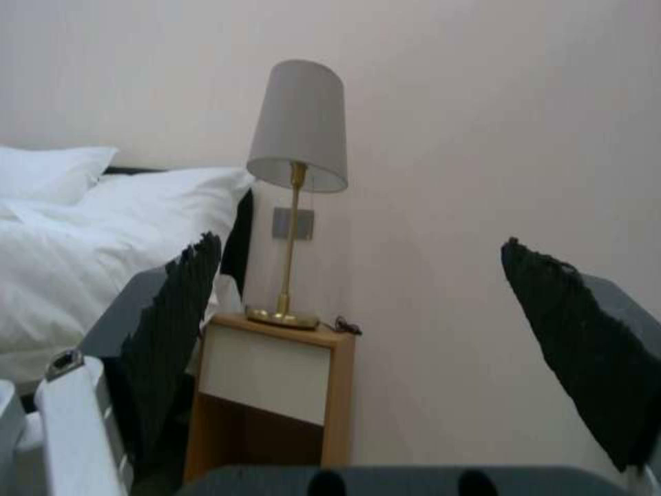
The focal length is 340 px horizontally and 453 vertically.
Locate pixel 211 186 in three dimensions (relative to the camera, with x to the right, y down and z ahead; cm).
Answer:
(-42.3, -16.9, 119.1)

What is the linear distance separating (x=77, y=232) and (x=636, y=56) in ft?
5.142

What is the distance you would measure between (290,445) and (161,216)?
0.701 m

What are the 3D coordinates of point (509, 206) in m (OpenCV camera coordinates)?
(0.586, -0.106, 1.088)

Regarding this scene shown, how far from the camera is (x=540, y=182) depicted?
3.504ft

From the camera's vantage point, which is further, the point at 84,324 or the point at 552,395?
the point at 552,395

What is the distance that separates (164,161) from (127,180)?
0.213 meters

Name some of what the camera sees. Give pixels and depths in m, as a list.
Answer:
- lamp [298,138]: 0.889 m

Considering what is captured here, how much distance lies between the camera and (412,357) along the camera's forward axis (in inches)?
44.30

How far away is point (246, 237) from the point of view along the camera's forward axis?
1295 millimetres

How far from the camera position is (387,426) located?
3.679 feet

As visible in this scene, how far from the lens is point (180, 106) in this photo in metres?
1.465

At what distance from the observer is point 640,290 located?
956mm

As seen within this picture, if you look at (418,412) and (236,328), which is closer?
(236,328)

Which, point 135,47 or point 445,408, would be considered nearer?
point 445,408

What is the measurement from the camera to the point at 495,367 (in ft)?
3.444

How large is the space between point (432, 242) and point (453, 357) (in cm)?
29.3

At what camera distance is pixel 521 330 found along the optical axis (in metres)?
1.038
